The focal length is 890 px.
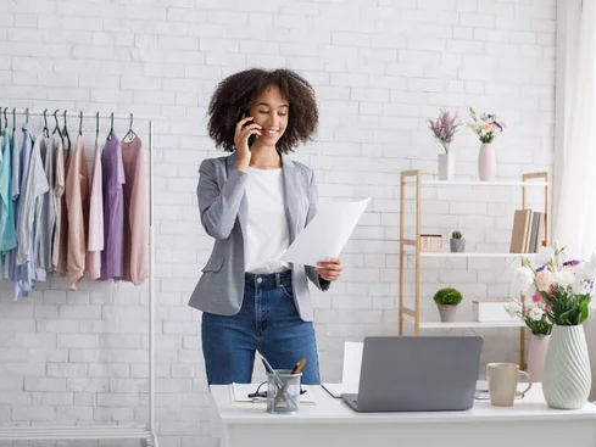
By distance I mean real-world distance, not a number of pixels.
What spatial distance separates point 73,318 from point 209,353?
1.94 m

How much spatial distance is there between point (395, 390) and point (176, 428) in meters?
2.76

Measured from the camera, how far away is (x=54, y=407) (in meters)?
4.69

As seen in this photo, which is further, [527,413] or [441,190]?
[441,190]

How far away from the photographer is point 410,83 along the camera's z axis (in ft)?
16.3

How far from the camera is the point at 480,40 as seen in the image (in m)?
5.03

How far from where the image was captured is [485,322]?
4750 mm

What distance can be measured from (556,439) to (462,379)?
1.02 ft

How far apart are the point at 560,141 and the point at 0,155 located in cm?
301

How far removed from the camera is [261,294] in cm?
296

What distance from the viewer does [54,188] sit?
4.39 metres

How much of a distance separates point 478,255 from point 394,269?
0.52 meters

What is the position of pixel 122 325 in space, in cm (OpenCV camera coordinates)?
(-93, 54, 474)

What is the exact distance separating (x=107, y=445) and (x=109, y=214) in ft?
4.07

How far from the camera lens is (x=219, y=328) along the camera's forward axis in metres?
2.95

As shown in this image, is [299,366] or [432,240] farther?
[432,240]

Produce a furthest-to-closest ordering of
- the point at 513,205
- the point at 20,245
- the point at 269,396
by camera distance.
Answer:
the point at 513,205, the point at 20,245, the point at 269,396

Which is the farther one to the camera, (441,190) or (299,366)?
(441,190)

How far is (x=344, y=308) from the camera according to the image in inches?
194

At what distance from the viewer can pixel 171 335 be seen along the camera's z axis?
4.78 metres

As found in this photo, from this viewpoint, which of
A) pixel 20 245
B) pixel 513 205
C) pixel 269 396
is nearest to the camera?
pixel 269 396

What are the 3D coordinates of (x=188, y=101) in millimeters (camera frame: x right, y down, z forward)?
(-583, -648, 4761)

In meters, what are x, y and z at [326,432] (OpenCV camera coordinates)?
(0.07, 0.53, 2.24)
